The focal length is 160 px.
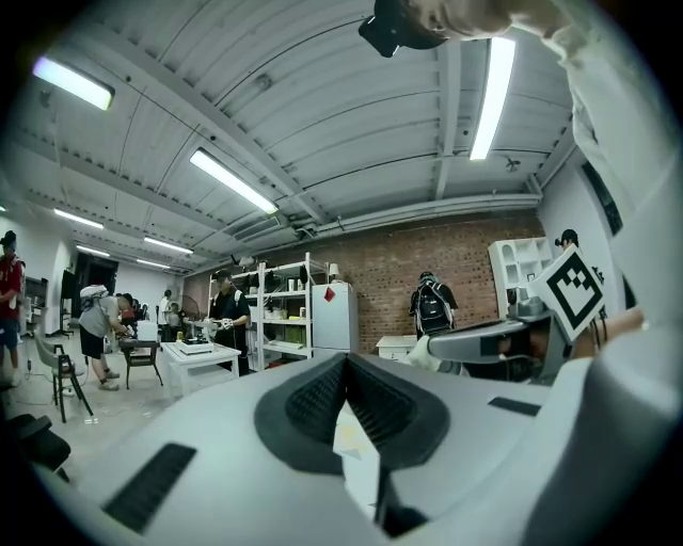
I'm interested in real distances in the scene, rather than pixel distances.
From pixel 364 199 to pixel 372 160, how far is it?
78.7 centimetres

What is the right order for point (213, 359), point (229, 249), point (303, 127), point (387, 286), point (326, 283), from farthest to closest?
point (229, 249) → point (326, 283) → point (387, 286) → point (303, 127) → point (213, 359)

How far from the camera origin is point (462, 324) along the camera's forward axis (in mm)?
1867

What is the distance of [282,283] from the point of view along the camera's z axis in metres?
3.060

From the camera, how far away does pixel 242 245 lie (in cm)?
379.8

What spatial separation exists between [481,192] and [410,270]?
6.086ft

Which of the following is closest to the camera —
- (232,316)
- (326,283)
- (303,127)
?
(303,127)

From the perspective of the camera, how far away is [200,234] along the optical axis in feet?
9.863

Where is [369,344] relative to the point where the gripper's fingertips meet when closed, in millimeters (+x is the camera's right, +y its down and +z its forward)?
(439, 1056, 2219)

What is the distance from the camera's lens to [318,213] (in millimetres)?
2547

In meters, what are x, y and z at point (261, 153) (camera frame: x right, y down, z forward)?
(-0.854, -1.309, 1.408)

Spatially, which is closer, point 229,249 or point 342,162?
point 342,162

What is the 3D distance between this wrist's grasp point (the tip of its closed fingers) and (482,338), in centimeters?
13.5

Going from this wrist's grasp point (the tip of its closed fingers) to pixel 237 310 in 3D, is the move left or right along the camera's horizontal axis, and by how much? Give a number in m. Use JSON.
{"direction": "left", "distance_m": 1.231}

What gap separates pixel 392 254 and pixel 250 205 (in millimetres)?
2468

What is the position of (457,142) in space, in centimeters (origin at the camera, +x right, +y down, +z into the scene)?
(132.2, -148.6, 127.9)

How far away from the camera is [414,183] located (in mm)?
2065

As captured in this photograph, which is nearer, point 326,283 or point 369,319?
point 369,319

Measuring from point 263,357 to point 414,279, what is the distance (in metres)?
2.659

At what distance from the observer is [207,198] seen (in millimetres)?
2011

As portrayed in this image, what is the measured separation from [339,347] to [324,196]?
7.153ft

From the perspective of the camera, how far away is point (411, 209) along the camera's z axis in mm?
2066

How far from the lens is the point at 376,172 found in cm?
189.5

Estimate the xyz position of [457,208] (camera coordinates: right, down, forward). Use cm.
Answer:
(167.2, -92.8, 192.2)

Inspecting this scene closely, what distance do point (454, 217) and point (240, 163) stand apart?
121.03 inches

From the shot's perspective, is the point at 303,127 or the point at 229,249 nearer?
the point at 303,127

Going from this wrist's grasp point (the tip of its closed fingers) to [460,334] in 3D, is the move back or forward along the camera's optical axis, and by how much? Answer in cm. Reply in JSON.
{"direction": "forward", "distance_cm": 3.7}
